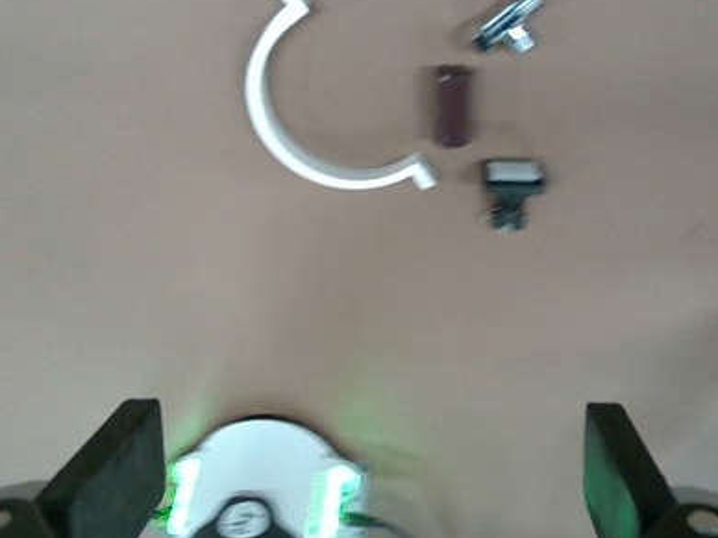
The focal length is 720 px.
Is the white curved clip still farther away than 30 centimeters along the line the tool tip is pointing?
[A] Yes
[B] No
A
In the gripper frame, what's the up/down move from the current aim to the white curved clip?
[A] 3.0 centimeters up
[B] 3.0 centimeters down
A
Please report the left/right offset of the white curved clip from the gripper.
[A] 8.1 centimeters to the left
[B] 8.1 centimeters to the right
A
